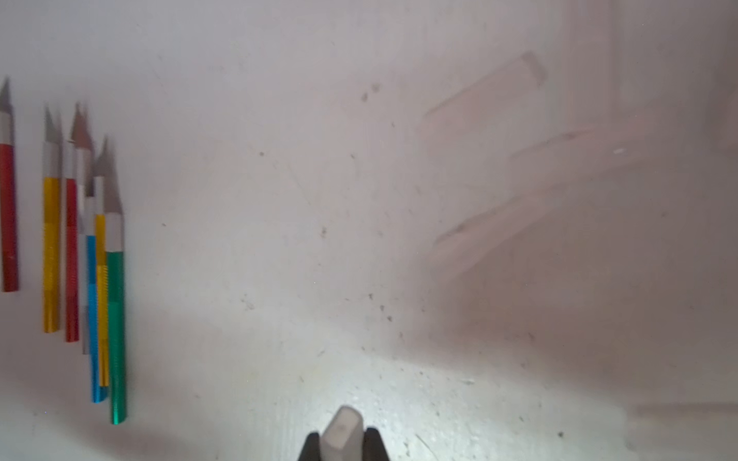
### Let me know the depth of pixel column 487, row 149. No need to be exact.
Seen from the camera, pixel column 487, row 149 lies at a depth of 5 inches.

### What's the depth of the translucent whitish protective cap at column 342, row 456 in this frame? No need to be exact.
The z-distance from the camera to the translucent whitish protective cap at column 342, row 456 is 3 inches.

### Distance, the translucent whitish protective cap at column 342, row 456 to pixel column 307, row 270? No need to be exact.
The segment joining the translucent whitish protective cap at column 342, row 456 and pixel column 307, row 270 has a length of 4 inches.

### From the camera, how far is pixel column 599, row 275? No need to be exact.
The range from the camera to pixel column 599, row 275 is 5 inches.

